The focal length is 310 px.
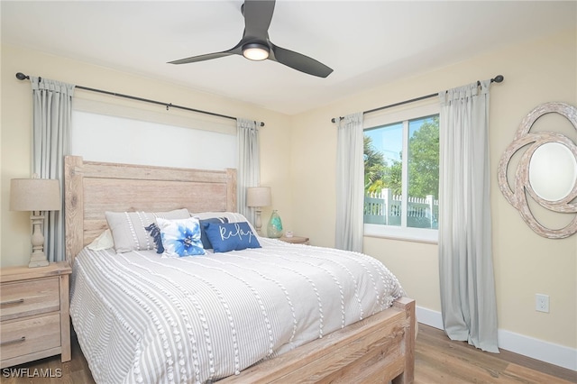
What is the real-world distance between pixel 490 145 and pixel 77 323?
3485mm

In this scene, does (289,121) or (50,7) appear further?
(289,121)

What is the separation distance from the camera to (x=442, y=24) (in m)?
2.26

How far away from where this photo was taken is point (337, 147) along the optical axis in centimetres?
392

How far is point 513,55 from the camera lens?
257 centimetres

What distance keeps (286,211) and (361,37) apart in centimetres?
270

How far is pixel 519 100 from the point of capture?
253 centimetres

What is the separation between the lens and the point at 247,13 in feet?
5.56

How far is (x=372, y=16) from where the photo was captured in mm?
2166

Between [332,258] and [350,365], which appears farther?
[332,258]

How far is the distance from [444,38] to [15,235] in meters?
3.86

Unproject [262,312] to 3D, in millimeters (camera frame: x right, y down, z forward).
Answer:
(-119, 556, 1432)

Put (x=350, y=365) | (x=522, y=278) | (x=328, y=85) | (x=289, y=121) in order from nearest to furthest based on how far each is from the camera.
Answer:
(x=350, y=365)
(x=522, y=278)
(x=328, y=85)
(x=289, y=121)

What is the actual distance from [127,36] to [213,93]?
1377 mm

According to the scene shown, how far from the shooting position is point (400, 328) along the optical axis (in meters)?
2.01

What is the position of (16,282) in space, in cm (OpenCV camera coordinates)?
(-193, 64, 220)

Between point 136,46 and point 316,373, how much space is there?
109 inches

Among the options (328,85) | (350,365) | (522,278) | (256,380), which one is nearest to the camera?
(256,380)

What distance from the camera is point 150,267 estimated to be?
77.2 inches

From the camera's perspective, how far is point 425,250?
3119 millimetres

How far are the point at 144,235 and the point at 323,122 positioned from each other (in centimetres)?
266

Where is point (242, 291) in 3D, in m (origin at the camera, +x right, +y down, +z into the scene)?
(-0.22, 0.47, 1.46)

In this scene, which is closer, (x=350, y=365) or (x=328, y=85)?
(x=350, y=365)
